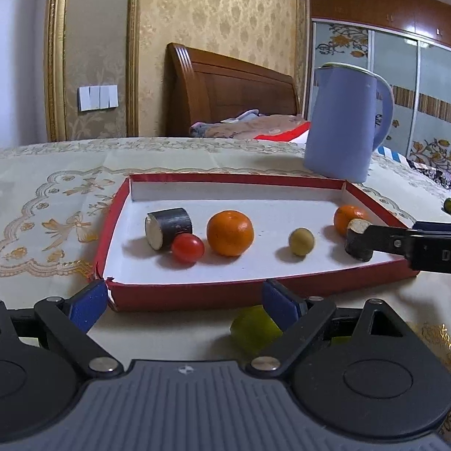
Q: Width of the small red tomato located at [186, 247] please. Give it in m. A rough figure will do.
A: about 0.03 m
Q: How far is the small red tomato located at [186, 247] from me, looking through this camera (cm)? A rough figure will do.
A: about 23 cm
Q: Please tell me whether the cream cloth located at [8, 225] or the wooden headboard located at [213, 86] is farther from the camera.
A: the wooden headboard
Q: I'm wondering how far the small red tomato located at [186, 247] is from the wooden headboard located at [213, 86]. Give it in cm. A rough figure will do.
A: about 136 cm
